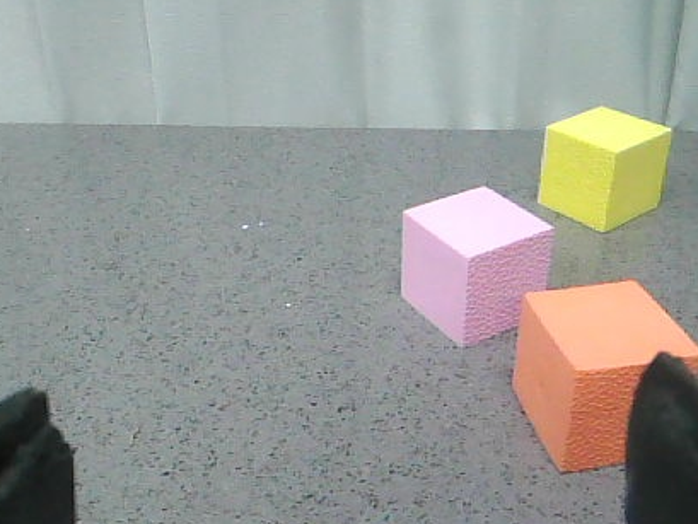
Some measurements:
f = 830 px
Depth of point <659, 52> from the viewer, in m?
0.693 meters

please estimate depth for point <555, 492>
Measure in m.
0.370 meters

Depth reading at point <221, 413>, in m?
0.420 meters

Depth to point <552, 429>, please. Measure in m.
0.381 meters

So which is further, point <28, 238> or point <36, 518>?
point <28, 238>

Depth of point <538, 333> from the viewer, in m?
0.384 meters

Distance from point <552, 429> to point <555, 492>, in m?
0.028 meters

